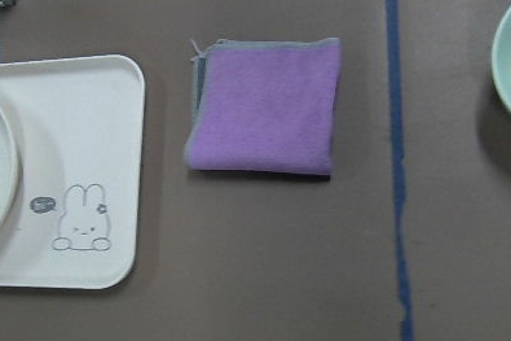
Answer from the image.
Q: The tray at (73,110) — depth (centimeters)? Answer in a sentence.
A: The camera sees the tray at (73,110) at a depth of 57.9 centimeters.
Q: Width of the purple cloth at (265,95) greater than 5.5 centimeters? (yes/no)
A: Yes
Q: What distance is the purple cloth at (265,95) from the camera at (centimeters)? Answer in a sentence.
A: In this image, the depth of the purple cloth at (265,95) is roughly 51.8 centimeters.
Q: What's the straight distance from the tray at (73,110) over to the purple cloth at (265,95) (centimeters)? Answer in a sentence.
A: The tray at (73,110) and the purple cloth at (265,95) sit about 19.4 centimeters from each other.
